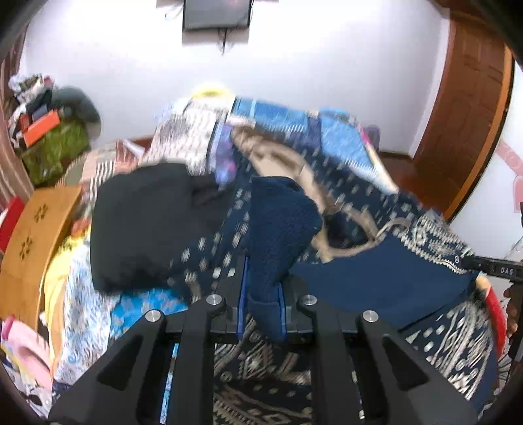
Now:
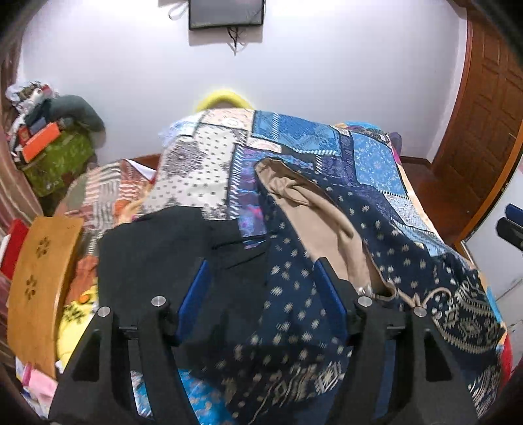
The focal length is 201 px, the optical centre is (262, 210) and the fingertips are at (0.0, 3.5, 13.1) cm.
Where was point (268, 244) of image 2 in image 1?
[236, 181]
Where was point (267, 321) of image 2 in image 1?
[228, 224]
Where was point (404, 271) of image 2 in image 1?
[353, 197]
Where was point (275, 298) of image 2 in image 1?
[236, 210]
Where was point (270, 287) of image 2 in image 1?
[233, 204]
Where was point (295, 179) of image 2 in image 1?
[262, 136]
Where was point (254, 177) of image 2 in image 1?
[229, 143]
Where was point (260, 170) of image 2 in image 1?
[234, 134]
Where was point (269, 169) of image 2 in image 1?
[242, 133]
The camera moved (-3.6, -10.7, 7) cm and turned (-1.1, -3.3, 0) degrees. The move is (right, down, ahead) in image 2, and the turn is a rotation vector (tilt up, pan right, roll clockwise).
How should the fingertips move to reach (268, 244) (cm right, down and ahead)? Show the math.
Same point in image 1: (236, 181)
Lens distortion: small
Corrected for the turn = (236, 181) rotated by (1.1, 3.3, 0) degrees = (248, 177)
Shift in y = 177 - 244 = -67 px
Pixels from centre = 177 - 210 = -33 px
Depth = (focal length · move down - pixels from centre · move ahead) / shift = (201 · (-10.7) - (-33) · 7) / (-67) = (-2150.7 - (-231)) / (-67) = -1919.7 / (-67) = 28.7 cm
Right of the camera = (x - centre x) · depth / focal length = (268 - 262) · 28.7 / 201 = 0.9 cm
Down from the camera = (y - centre y) · depth / focal length = (244 - 210) · 28.7 / 201 = 4.9 cm
From the fingertips = (right, down, depth) - fingertips = (0.9, 4.9, 28.7) - (0.0, 3.5, 13.1) = (0.9, 1.4, 15.6) cm
Between the fingers? no
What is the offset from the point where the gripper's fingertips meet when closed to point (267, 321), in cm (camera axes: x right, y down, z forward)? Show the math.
Same point in image 1: (228, 224)
Lens distortion: too large to triangulate
Depth by eye ≈ 19.5 cm
Right of the camera ≈ 0.5 cm
Down from the camera ≈ 12.1 cm
From the fingertips = (right, down, depth) - fingertips = (0.5, 12.1, 19.5) - (0.0, 3.5, 13.1) = (0.5, 8.6, 6.4) cm
Between the fingers? no
